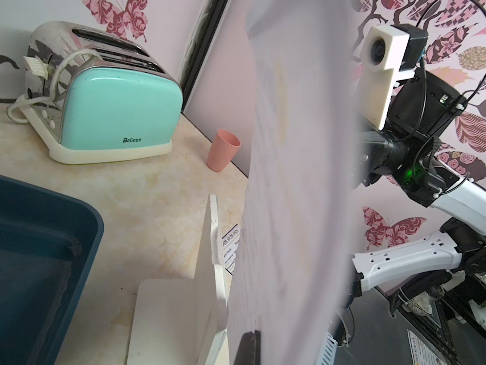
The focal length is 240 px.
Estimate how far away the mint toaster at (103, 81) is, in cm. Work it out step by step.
True size ≈ 26.1 cm
Opposite edges: (82, 163), (115, 36)
Size in the image = sqrt((115 - 82)^2 + (163 - 36)^2) = 131 px
Depth = focal length * true size / size in the image = 240 * 26.1 / 131 = 47.8 cm
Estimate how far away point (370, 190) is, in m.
0.762
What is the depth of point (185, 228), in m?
0.541
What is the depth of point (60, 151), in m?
0.452
